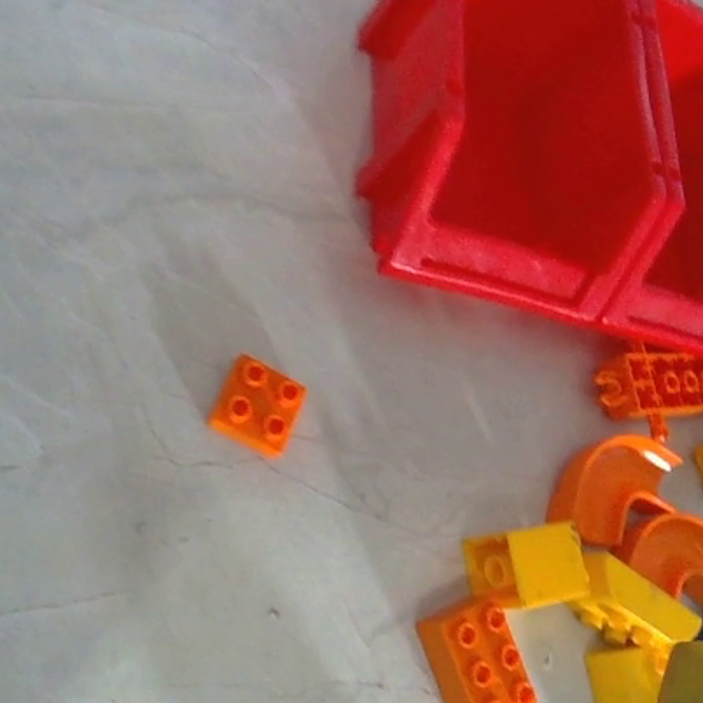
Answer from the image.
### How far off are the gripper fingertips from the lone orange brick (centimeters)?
18.5 cm from the fingertips.

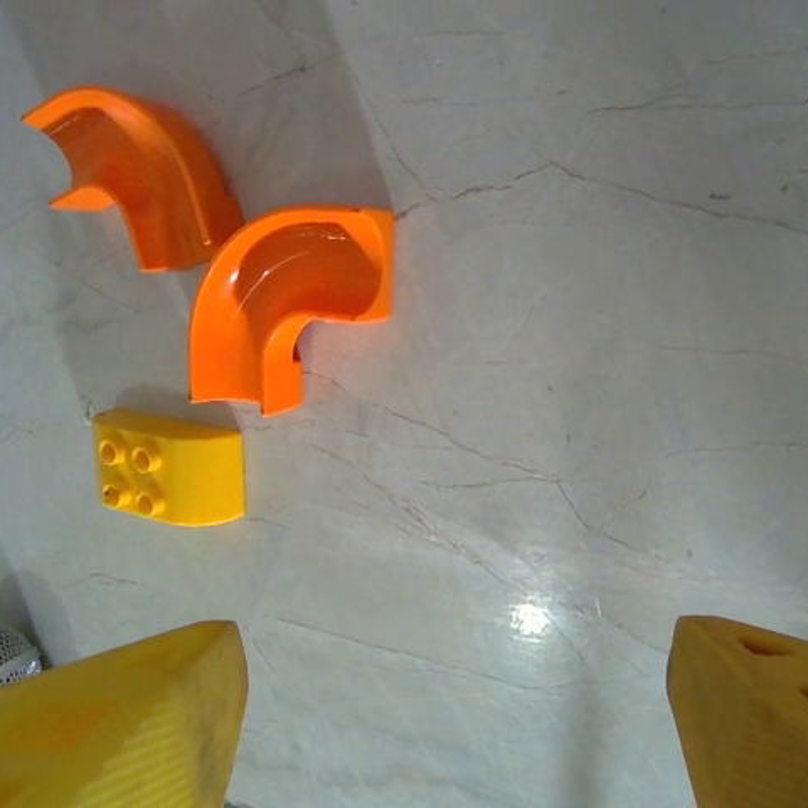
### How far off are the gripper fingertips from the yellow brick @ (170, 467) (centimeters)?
16.4 cm from the fingertips.

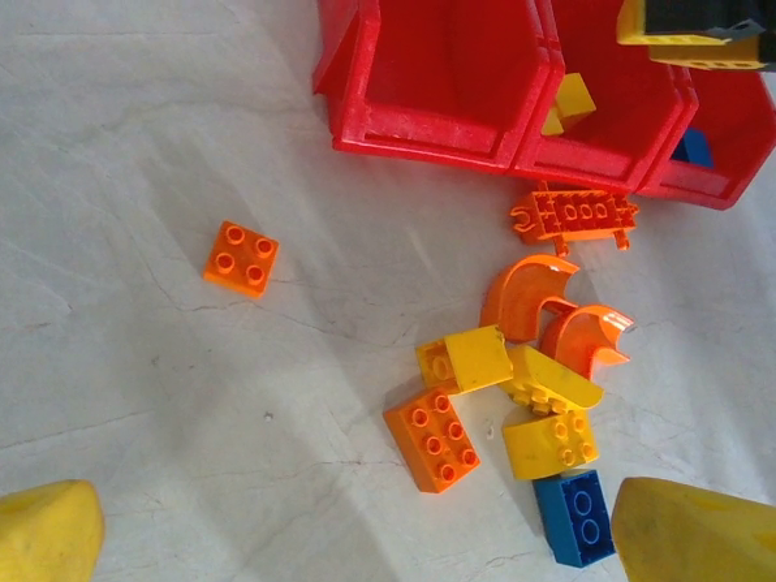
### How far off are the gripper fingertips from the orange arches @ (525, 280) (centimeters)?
27.0 cm from the fingertips.

